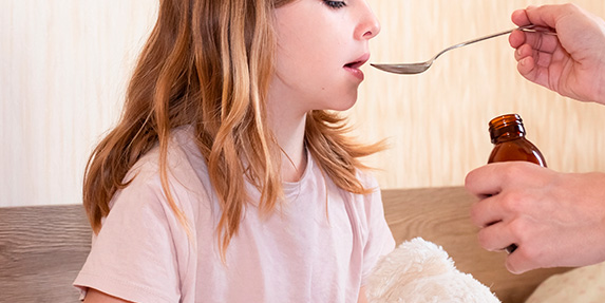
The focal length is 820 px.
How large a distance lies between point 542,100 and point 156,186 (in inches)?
49.4

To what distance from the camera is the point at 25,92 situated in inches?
47.8

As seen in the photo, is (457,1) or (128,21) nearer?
(128,21)

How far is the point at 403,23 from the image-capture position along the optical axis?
169 cm

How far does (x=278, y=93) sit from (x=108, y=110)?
353 mm

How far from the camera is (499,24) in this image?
185 centimetres

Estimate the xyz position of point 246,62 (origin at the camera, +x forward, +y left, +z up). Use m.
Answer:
(1.02, 0.07, 0.11)

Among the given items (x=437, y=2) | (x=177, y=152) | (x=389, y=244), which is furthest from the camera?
(x=437, y=2)

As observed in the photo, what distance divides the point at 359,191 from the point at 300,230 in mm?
134

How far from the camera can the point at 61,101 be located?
4.11ft

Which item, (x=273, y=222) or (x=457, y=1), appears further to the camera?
(x=457, y=1)

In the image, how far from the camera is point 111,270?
0.90 meters

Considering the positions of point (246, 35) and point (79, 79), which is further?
point (79, 79)

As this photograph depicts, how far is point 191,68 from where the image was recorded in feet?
3.49

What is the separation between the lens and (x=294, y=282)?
3.45ft

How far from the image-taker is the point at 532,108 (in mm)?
1934

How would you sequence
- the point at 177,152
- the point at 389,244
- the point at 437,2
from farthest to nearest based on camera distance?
1. the point at 437,2
2. the point at 389,244
3. the point at 177,152

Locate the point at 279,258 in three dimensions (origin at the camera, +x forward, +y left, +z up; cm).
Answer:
(106, 3, -14)

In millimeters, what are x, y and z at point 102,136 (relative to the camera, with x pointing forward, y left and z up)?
(1278, 307, 23)

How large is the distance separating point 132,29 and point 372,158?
1.89ft

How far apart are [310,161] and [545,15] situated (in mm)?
377

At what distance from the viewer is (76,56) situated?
1.26 metres

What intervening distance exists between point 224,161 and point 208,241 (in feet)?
0.32
